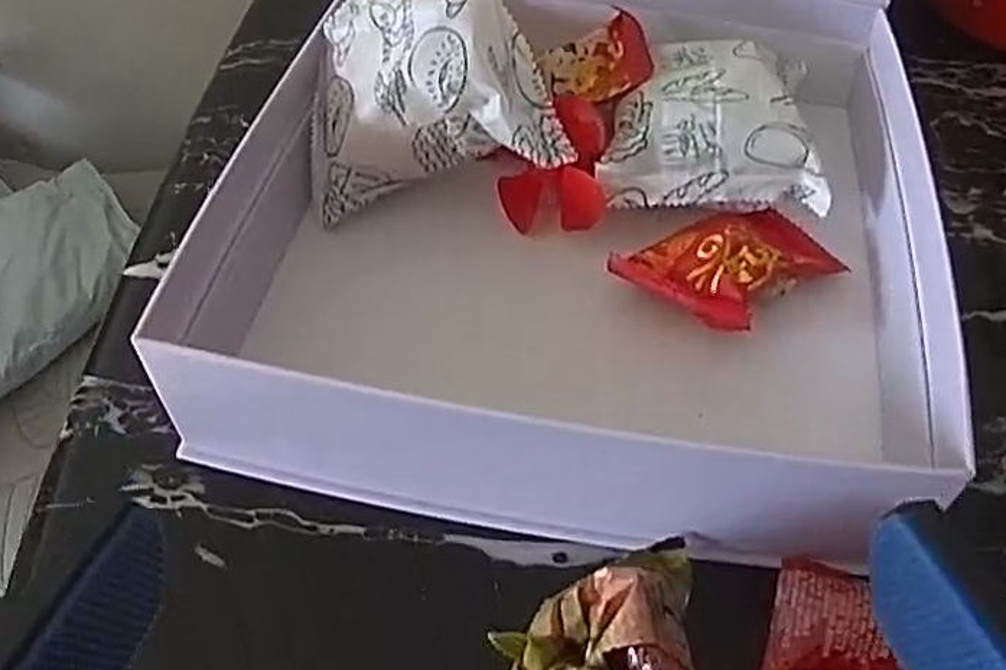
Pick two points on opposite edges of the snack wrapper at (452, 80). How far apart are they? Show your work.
Physical size ≈ 8.2 cm
Endpoints: (314, 117), (536, 59)
Size in the image = sqrt((536 - 314)^2 + (117 - 59)^2) = 229 px
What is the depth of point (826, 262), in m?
0.30
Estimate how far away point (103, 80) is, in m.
0.76
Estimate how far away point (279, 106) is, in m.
0.30
